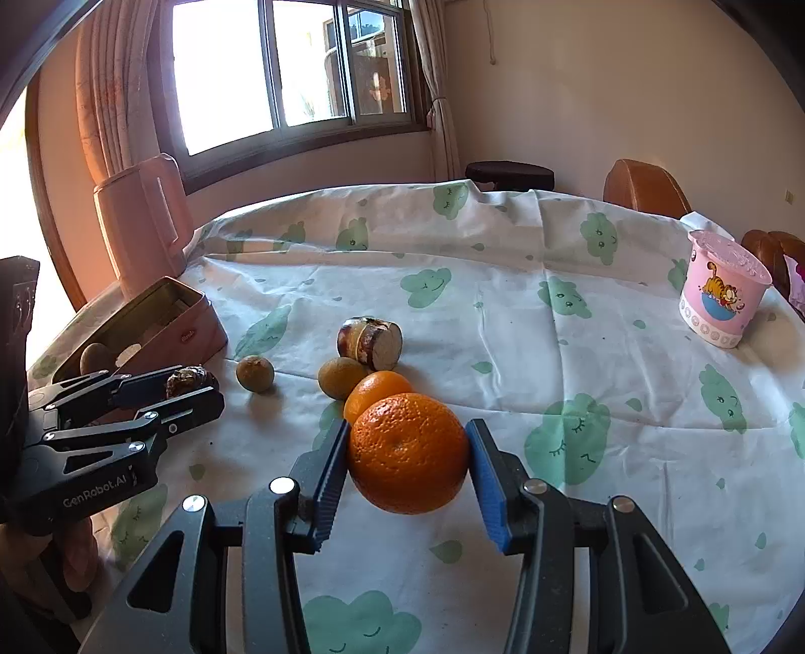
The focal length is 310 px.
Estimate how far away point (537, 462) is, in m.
0.137
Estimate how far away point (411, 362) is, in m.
0.203
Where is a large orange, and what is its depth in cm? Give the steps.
Location: (409, 445)
Edges: (347, 453), (469, 453)
Span in the image = 469 - 347 = 122 px
Real span ≈ 4.1 cm
Distance from the camera = focal length · real span / span in the image = 310 · 4.1 / 122 = 10.4 cm
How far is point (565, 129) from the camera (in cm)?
156.0
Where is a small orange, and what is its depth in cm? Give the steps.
Location: (381, 385)
Edges: (344, 409), (402, 376)
Span in the image = √((402 - 344)² + (409 - 376)²) = 67 px
Real span ≈ 3.4 cm
Distance from the camera = focal length · real span / span in the image = 310 · 3.4 / 67 = 15.7 cm
